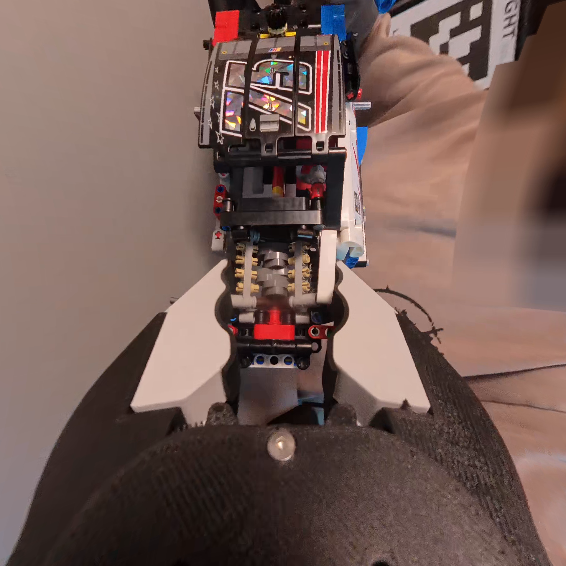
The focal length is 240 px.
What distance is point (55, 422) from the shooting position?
0.09 meters

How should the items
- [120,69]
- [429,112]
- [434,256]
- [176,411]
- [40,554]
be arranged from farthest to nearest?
[429,112] → [434,256] → [120,69] → [176,411] → [40,554]

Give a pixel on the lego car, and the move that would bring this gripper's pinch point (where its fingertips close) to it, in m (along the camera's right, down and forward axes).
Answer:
[277,189], offset (-0.003, -0.034, -0.029)

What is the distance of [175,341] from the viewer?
0.260ft

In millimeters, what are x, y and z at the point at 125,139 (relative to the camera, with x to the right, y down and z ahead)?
(-88, -80, 133)

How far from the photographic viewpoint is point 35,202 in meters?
0.10

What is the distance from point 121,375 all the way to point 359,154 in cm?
15.8

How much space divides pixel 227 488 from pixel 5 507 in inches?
3.88

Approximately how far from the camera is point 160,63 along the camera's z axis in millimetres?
161

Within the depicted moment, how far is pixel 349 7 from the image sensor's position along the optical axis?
174mm

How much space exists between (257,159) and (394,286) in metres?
0.23

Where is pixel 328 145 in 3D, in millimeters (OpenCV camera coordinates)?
(21, -62, 108)

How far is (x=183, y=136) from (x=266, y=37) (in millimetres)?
81

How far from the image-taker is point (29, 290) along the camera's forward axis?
91 millimetres

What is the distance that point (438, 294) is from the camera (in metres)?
0.27

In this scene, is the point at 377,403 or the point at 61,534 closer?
the point at 61,534

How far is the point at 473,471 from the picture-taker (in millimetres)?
50

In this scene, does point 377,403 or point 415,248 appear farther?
point 415,248
